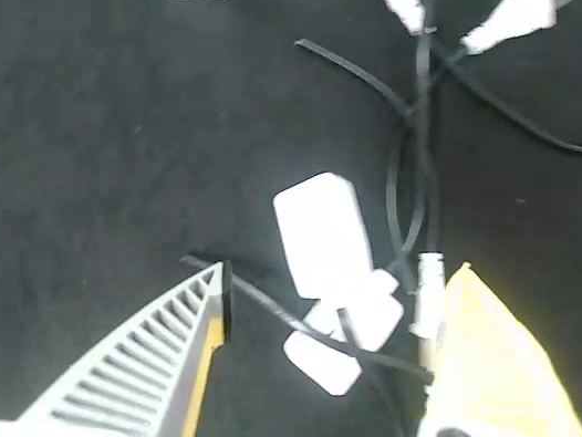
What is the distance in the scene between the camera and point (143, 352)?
0.310 ft

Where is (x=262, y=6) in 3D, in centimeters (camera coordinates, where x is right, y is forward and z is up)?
(-1.3, 23.7, 10.1)

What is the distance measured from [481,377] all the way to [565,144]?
7.66 inches

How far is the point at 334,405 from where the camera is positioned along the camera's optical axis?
0.241 m

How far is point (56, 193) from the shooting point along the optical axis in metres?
0.226

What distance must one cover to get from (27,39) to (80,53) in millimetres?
26

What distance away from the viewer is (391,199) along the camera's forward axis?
0.244 meters

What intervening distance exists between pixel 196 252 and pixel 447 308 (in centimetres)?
14.1

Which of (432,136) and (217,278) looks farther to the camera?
(432,136)

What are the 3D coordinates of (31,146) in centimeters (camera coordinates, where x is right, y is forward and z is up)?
(-12.0, 22.5, 3.3)

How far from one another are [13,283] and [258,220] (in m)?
0.116

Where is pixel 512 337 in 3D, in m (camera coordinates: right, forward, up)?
(0.045, 0.108, -0.024)

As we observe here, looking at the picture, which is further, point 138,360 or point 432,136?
point 432,136

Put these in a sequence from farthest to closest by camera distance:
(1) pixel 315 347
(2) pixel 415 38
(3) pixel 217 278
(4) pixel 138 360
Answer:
1. (2) pixel 415 38
2. (1) pixel 315 347
3. (3) pixel 217 278
4. (4) pixel 138 360

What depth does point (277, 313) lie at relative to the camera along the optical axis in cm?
23.8

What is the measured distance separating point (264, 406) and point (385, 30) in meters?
0.187

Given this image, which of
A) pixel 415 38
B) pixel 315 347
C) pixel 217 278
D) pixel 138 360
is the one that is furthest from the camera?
pixel 415 38

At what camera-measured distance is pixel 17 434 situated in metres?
0.072

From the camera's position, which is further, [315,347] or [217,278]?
[315,347]

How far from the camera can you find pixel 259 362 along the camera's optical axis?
23.7 centimetres

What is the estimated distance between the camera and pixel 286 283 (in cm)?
23.8

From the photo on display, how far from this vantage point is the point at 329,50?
240mm
